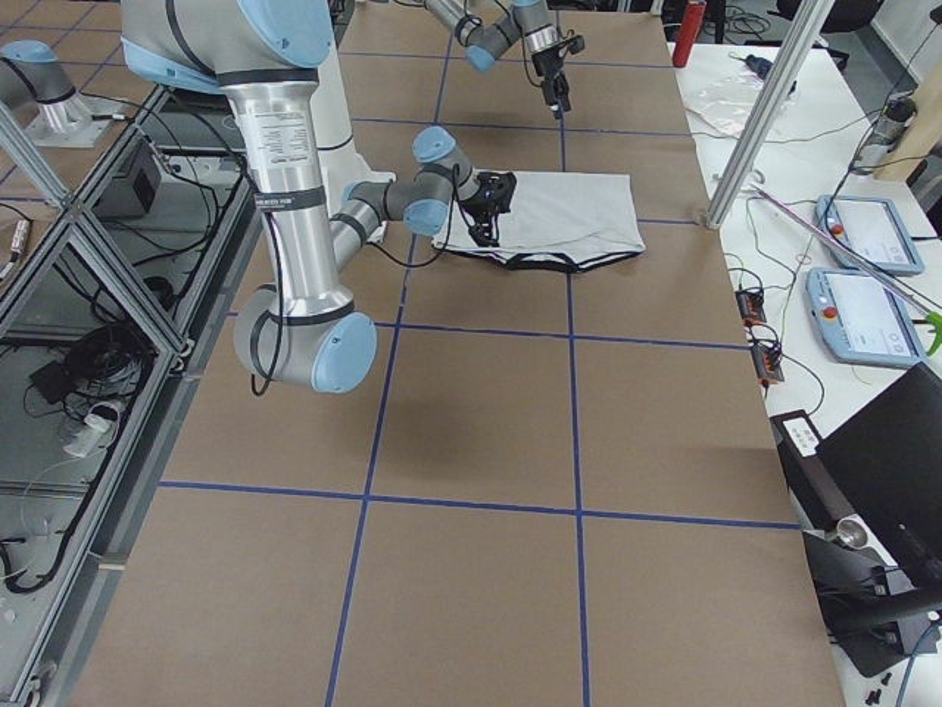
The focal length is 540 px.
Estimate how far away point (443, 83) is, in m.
1.852
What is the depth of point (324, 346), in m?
0.722
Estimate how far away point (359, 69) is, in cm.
189.0
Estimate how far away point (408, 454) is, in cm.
107.1
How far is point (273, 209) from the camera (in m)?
0.673
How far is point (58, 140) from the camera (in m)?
1.689
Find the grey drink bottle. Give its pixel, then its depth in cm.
(900, 112), 158.2 cm
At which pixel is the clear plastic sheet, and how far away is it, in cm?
(727, 97), 197.2 cm
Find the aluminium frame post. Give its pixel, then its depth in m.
(813, 24), 1.012 m
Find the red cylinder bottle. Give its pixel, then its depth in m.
(691, 22), 1.990 m
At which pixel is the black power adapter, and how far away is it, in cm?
(53, 382), 197.9 cm
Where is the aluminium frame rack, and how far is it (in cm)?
(121, 287), 179.5 cm
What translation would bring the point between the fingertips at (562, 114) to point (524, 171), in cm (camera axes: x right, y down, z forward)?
-9.7, 13.2, 7.6
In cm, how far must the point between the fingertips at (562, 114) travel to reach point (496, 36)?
26.6
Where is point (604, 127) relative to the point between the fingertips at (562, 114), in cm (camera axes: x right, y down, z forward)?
16.9, -5.5, 22.8
